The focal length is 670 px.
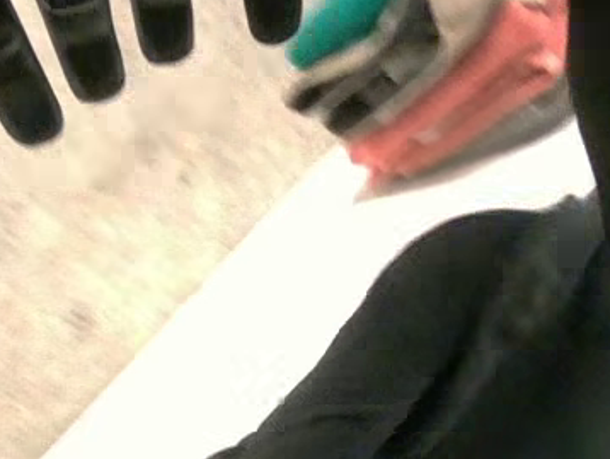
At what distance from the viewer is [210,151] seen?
2.601 feet

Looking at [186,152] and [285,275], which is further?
[186,152]

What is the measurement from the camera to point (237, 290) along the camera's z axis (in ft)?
2.164

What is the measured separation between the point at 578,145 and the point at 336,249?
8.28 inches

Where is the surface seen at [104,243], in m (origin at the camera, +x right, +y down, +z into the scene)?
(-0.206, 0.014, 0.683)

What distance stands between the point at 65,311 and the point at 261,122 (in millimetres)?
349

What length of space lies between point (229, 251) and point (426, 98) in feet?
1.161

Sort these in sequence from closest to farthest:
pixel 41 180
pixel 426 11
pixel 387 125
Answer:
pixel 426 11, pixel 387 125, pixel 41 180

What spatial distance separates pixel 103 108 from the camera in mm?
715

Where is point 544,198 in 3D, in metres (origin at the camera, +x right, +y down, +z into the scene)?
(0.146, -0.018, 0.414)

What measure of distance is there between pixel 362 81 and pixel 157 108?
318 millimetres

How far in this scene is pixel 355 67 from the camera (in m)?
0.510

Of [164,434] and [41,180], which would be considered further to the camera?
[41,180]

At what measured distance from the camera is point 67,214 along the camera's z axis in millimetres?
665

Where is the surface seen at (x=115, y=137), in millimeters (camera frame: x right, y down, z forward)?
(-203, -98, 716)

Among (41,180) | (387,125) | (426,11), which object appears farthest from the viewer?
(41,180)

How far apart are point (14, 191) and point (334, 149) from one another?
1.438ft

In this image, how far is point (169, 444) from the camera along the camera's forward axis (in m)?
0.452

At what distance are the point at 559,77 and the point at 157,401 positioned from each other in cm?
38.7

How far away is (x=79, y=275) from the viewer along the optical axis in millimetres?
659

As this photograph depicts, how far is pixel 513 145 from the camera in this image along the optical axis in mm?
511

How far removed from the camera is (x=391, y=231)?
1.720 ft

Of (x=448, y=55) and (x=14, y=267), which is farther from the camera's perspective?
(x=14, y=267)
